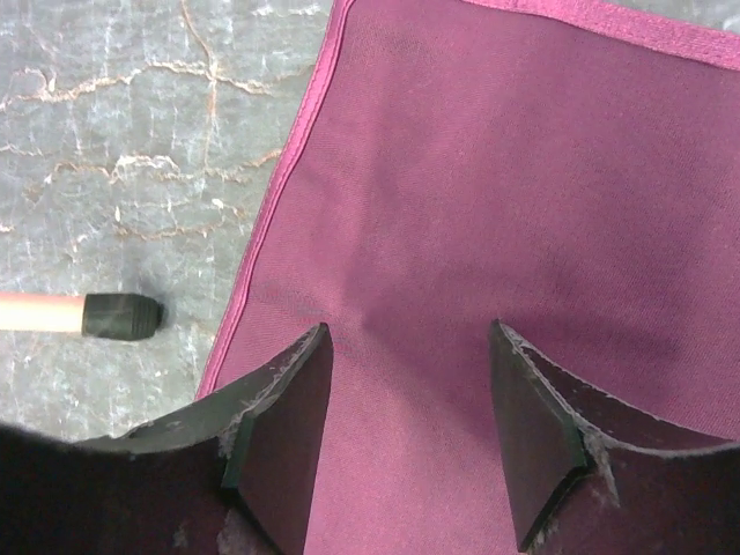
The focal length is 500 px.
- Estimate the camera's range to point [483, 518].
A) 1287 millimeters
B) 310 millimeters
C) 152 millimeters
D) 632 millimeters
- C
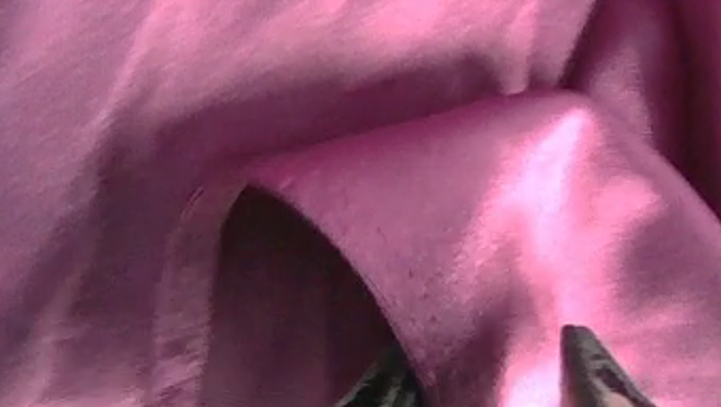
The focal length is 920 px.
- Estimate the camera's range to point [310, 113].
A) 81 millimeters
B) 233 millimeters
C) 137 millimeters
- C
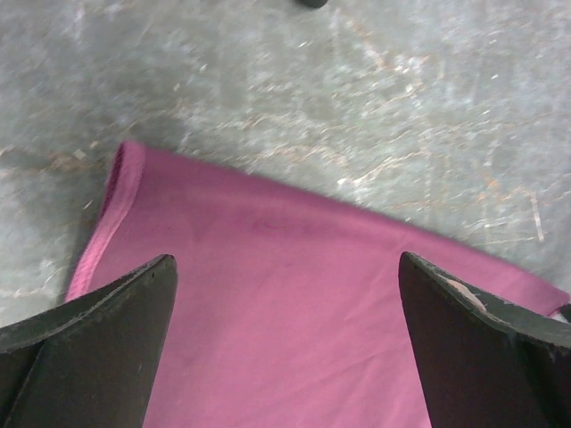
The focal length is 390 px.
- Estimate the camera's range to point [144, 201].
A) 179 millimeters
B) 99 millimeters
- A
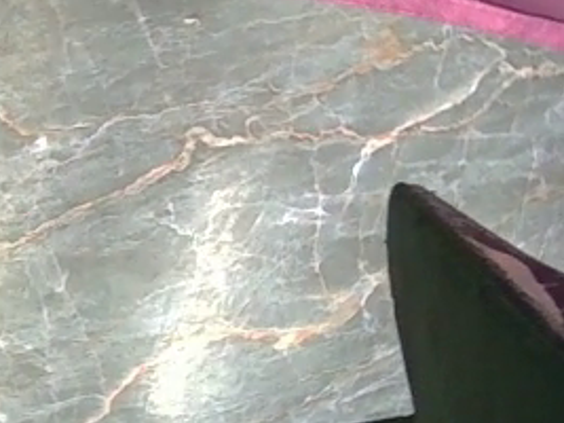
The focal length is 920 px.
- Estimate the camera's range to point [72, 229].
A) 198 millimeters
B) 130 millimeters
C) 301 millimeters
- A
